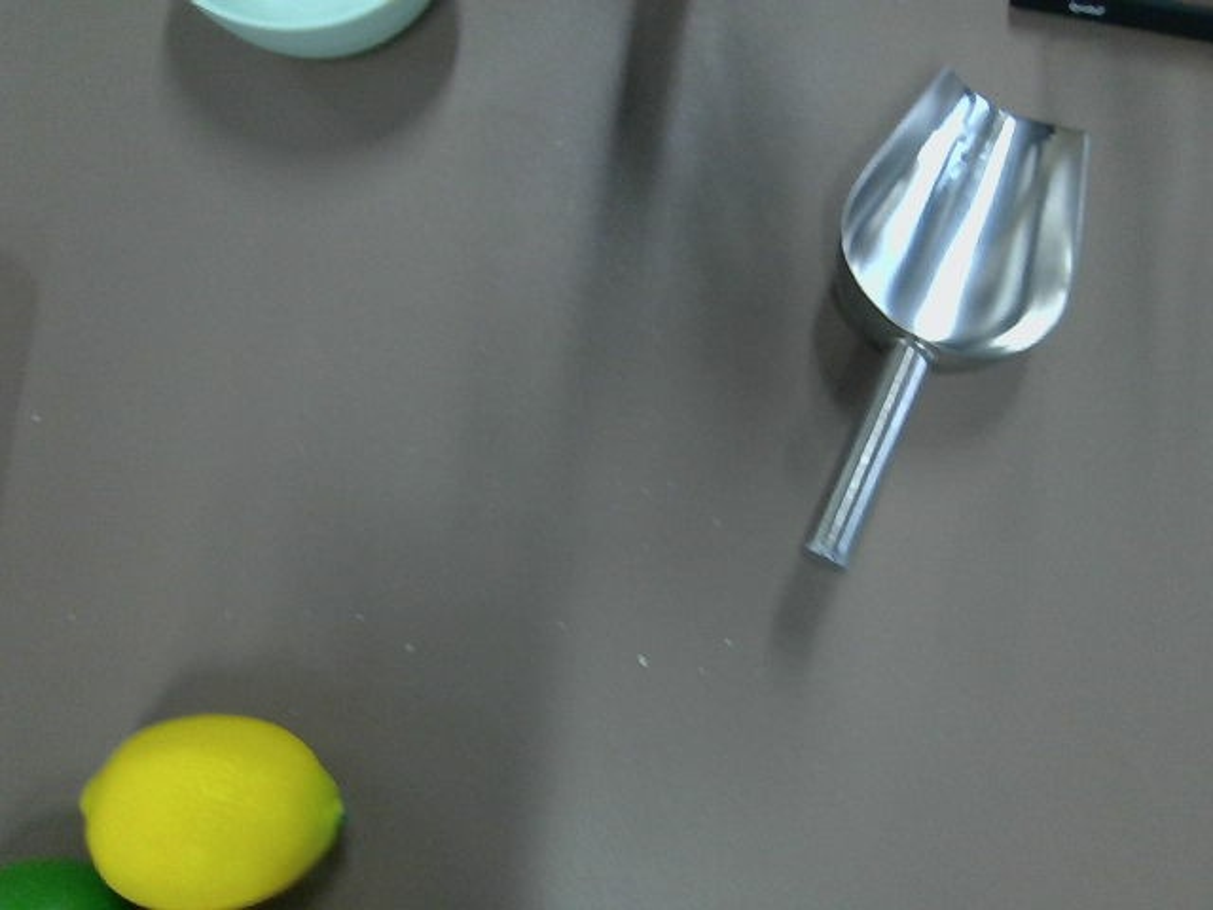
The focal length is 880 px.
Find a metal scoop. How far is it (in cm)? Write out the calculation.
Position in the image: (961, 217)
Edge pixels: (844, 311), (1035, 341)
Size in the image = √((1035 − 844)² + (341 − 311)²) = 193 px
Real size ≈ 7.6 cm
Distance from the camera = focal length × real size ÷ size in the image = 880 × 7.6 ÷ 193 = 34.7 cm
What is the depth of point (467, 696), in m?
0.364
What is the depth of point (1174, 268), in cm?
39.8
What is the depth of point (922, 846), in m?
0.359
